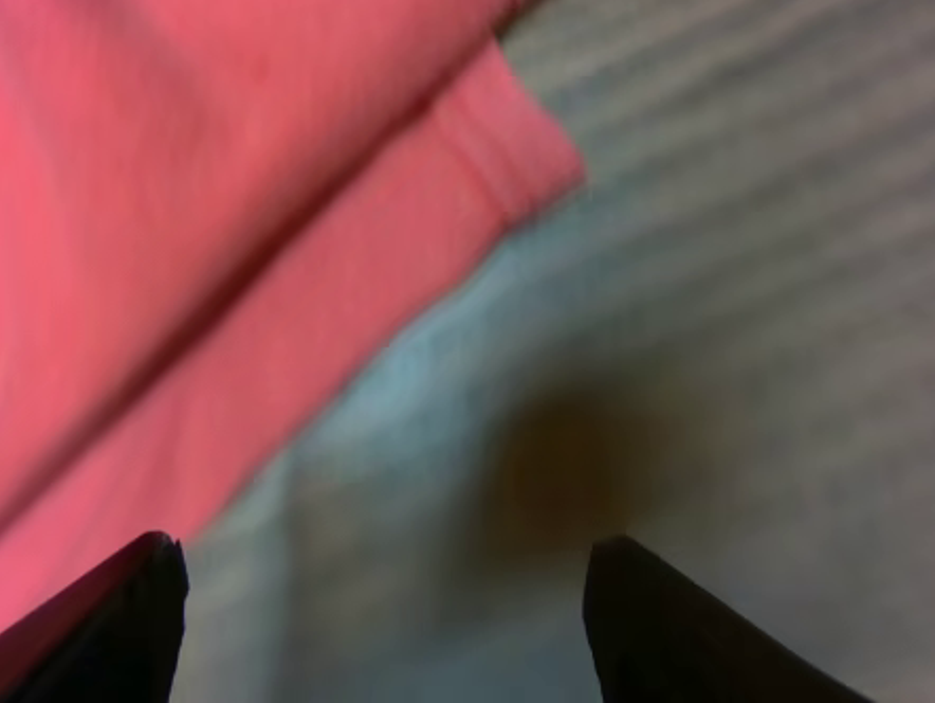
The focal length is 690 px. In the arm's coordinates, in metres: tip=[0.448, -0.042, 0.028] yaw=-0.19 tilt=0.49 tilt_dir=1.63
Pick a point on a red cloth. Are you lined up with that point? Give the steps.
Red cloth: pixel (104, 183)
Spot straight below the gripper: (408, 512)
Error right in the image ≈ -0.063 m
Error up in the image ≈ 0.065 m
Image right, in the arm's axes = (cos(yaw), sin(yaw)) = (cos(-0.19), sin(-0.19)) = (0.982, -0.189)
Image up, in the arm's axes = (-sin(yaw), cos(yaw)) = (0.189, 0.982)
Move = error right × image right + error up × image up = -0.063 × (0.982, -0.189) + 0.065 × (0.189, 0.982) = (-0.050, 0.076) m
New position = tip + move = (0.448, -0.042) + (-0.050, 0.076) = (0.398, 0.034) m
Distance to move = √((-0.050)² + 0.076²) = 0.091 m
Lined up (within 0.02 m)? 0.091 ≥ 0.02, so no
